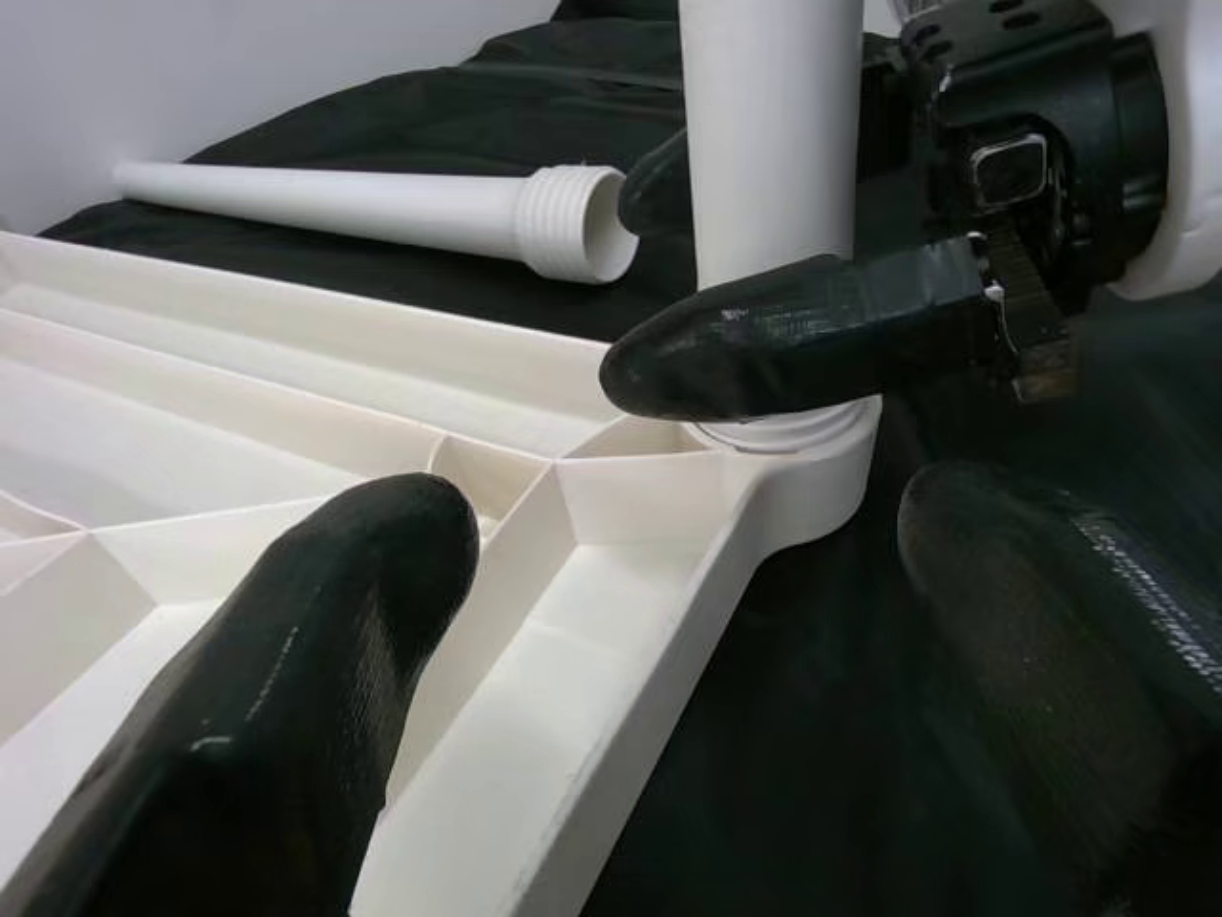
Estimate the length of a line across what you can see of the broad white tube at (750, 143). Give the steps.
Real span ~ 3.1 cm
Opposite edges: (690, 143), (856, 143)
Span in pixels = 856 - 690 = 166 px
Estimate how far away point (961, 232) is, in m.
0.15
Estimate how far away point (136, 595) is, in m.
0.22
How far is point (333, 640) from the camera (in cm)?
6.4
